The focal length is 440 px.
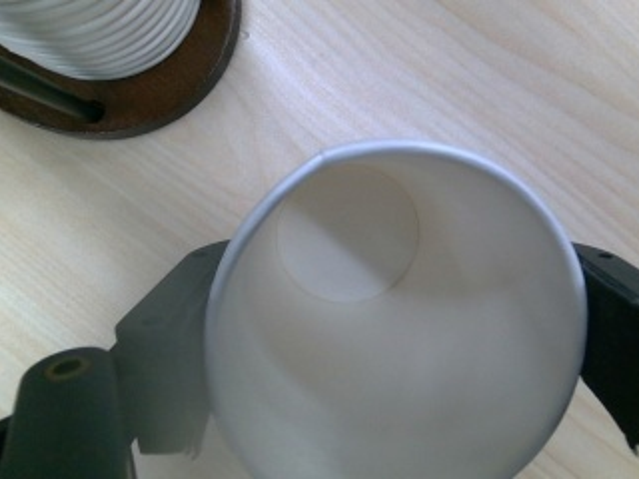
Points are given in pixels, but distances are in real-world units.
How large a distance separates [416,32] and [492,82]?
38mm

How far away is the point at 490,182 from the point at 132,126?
13.6cm

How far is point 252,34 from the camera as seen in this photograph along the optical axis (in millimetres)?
173

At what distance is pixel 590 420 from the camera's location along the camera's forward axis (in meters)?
0.175

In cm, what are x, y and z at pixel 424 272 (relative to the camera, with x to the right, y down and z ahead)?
(3.1, 1.0, 12.6)

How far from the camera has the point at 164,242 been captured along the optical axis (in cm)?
17.6

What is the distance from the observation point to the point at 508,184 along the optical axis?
70mm

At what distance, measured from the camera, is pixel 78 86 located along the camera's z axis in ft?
0.530

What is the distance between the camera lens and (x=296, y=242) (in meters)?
0.142

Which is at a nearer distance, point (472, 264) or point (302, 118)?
point (472, 264)

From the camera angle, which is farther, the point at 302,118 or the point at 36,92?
the point at 302,118

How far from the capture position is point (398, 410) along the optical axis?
0.091m

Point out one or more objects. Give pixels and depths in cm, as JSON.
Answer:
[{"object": "cup", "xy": [404, 330], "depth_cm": 11.4}]

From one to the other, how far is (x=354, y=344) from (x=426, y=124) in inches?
4.09

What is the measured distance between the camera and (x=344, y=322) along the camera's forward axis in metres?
0.124

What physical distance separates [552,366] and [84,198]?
170mm

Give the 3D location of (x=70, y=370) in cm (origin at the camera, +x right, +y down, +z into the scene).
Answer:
(-3.4, 1.8, 6.3)

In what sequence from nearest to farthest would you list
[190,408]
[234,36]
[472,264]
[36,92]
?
[190,408] → [472,264] → [36,92] → [234,36]
